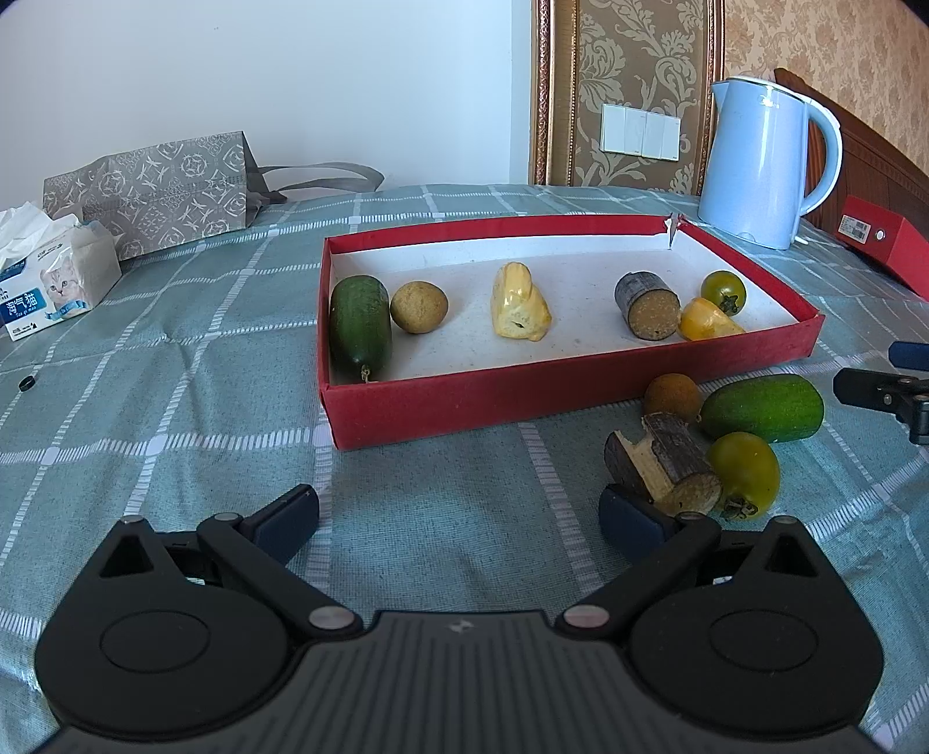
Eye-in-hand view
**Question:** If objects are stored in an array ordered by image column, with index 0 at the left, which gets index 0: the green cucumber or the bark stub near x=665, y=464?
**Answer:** the green cucumber

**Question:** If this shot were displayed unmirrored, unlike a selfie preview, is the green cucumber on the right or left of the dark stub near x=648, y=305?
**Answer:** left

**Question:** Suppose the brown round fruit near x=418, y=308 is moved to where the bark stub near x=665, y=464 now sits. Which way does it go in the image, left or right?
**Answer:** right

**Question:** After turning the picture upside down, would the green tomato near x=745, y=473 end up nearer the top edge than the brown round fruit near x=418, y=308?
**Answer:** yes

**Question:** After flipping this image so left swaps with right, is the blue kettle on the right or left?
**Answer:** left

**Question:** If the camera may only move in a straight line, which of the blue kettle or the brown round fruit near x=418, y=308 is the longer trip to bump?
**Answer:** the blue kettle

